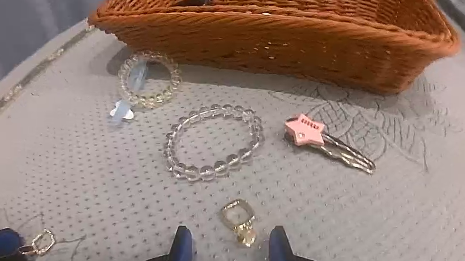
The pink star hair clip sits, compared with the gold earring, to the right in the photo.
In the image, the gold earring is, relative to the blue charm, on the right.
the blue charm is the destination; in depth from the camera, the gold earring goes farther
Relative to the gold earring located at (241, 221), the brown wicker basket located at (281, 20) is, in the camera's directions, 1.0 inches right, 4.3 inches up and 0.6 inches forward.
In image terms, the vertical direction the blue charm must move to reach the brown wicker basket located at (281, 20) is up.
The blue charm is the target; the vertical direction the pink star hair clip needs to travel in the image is up.
